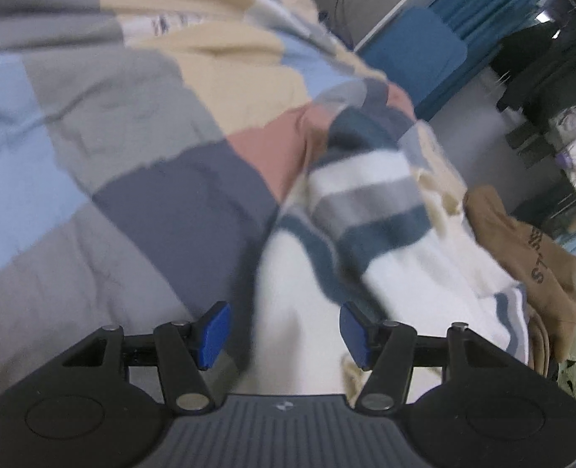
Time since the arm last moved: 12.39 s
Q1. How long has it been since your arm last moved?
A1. 12.39 seconds

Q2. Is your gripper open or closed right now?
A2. My gripper is open, with a wide gap between its two fingers.

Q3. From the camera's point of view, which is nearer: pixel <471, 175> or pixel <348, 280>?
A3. pixel <348, 280>

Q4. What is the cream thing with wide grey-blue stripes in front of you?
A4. It is a piece of soft fabric that looks like a garment, perhaps a sweater.

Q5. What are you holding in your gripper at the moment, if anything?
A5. I don't seem to be holding anything, though there is fabric just beyond my fingers.

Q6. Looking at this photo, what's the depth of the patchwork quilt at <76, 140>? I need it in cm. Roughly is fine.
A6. 20 centimetres

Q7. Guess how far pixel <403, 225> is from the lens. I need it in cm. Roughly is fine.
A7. 31 centimetres

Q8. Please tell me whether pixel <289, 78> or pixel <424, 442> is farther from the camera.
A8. pixel <289, 78>

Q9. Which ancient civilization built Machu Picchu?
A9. Machu Picchu was built by the Inca.

